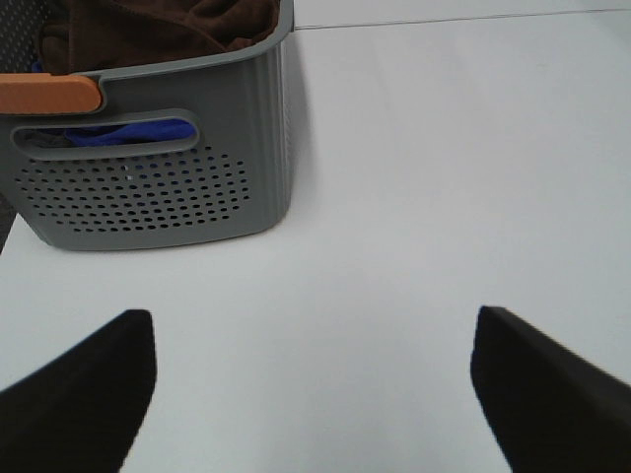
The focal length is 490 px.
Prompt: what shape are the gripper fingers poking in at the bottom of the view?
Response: they're dark, blurry wedges with rounded tips.

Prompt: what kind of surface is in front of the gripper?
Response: a plain white tabletop

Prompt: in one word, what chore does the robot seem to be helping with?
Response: laundry

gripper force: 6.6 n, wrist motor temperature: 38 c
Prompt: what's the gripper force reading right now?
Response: 6.6 n

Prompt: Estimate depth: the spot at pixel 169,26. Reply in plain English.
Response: Depth: 467 mm.

